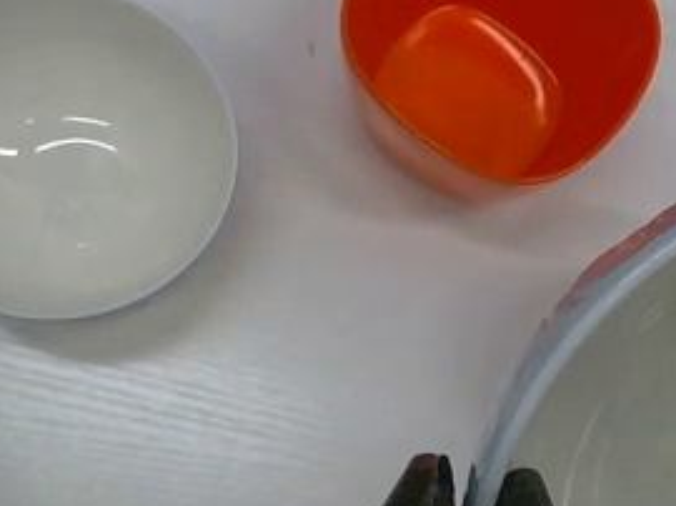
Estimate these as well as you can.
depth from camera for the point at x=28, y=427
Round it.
Around 15 inches.
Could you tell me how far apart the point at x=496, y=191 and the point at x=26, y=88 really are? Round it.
Just about 7 inches.
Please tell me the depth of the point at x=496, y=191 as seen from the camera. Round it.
The camera is 15 inches from the point at x=496, y=191.
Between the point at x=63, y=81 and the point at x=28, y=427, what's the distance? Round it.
Somewhere around 5 inches.
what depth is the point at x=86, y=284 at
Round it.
The point at x=86, y=284 sits about 15 inches away.
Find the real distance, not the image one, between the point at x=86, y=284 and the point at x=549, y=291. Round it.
Straight line: 7 inches.
